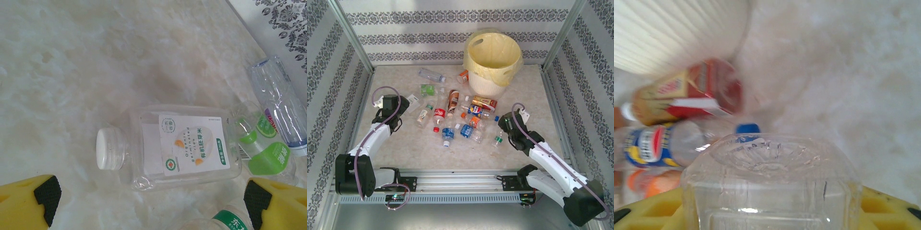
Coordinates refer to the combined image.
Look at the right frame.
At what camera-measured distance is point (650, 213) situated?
0.065 meters

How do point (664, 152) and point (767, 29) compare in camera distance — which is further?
point (767, 29)

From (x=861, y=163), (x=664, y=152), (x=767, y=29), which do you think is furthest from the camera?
(x=767, y=29)

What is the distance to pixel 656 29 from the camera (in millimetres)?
191

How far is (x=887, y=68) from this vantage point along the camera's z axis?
0.660 ft

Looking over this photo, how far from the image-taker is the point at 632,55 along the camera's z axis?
8.08 inches

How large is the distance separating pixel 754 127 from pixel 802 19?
0.170 meters

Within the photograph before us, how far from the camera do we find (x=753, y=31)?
0.290 m

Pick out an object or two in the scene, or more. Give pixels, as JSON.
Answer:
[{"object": "clear bottle", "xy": [767, 177]}]

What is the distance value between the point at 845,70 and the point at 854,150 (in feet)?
0.305

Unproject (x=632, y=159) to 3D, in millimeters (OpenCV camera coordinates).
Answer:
(-167, 52, 231)

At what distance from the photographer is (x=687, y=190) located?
0.074m

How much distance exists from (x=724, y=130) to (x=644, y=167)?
0.113 metres

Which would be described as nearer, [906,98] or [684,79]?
[906,98]

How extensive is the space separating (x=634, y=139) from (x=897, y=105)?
305 mm

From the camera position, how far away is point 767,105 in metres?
0.244

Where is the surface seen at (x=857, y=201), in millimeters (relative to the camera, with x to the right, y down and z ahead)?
(33, 31, 69)

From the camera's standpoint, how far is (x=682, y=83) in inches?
8.66
